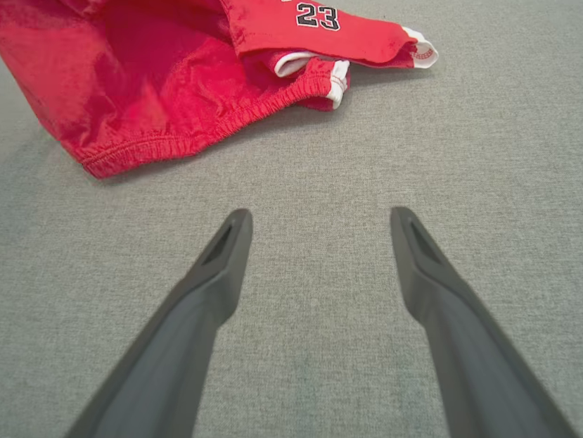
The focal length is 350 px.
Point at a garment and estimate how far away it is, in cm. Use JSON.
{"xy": [159, 51], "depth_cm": 28.0}
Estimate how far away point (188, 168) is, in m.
0.247
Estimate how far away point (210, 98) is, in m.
0.267
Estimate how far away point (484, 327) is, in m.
0.067
